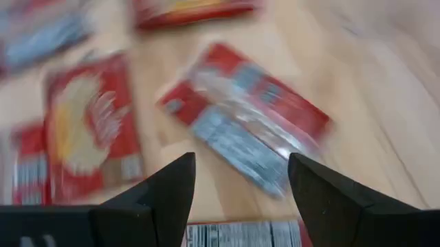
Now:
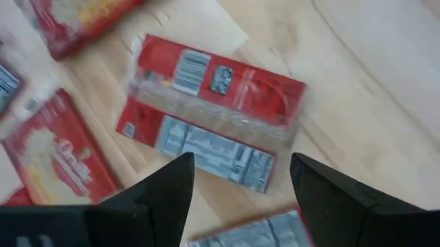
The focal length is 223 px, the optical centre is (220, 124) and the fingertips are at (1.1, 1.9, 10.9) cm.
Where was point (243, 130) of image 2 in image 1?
[273, 137]
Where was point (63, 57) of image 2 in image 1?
[140, 29]
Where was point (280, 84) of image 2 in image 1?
[312, 112]
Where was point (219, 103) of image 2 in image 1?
[261, 109]
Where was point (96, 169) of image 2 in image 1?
[125, 129]
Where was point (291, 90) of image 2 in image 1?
[319, 119]
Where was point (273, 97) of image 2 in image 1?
[305, 119]
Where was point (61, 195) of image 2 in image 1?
[79, 141]
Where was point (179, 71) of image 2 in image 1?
[236, 74]
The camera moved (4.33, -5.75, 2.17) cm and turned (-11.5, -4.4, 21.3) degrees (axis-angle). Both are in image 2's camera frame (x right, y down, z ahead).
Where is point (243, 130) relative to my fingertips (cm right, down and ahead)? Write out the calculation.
In image 1: (273, 137)
Lens distortion: small
With the camera's turn undone = (273, 137) rotated by (11.5, 4.4, -21.3) degrees = (285, 68)
Parallax in y = 68 - 130 = -62 px
Pixels from centre = 68 - 124 = -56 px
Depth = (focal length * move down - pixels from centre * move ahead) / parallax = (223 * (-5.75) - (-56) * 2.17) / (-62) = (-1282.25 - (-121.52)) / (-62) = -1160.73 / (-62) = 18.7 cm
Right of the camera = (x - centre x) * depth / focal length = (243 - 220) * 18.7 / 223 = 1.9 cm
Down from the camera = (y - centre y) * depth / focal length = (130 - 124) * 18.7 / 223 = 0.5 cm
From the fingertips = (right, down, depth) - fingertips = (1.9, 0.5, 18.7) - (1.1, 1.9, 10.9) = (0.8, -1.4, 7.8) cm
Between the fingers? no
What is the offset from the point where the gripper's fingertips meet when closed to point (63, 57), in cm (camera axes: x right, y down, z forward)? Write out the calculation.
In image 1: (140, 29)
Lens distortion: small
With the camera's turn undone = (140, 29) rotated by (11.5, 4.4, -21.3) degrees = (113, 12)
Parallax in x = 113 - 63 = 50 px
Pixels from centre = 113 - 220 = -107 px
Depth = (focal length * move right - pixels from centre * move ahead) / parallax = (223 * 4.33 - (-107) * 2.17) / 50 = (965.59 - (-232.19)) / 50 = 1197.78 / 50 = 24.0 cm
Right of the camera ≈ -17.1 cm
Down from the camera ≈ -7.3 cm
From the fingertips = (right, down, depth) - fingertips = (-17.1, -7.3, 24.0) - (1.1, 1.9, 10.9) = (-18.2, -9.2, 13.1) cm
Between the fingers? no
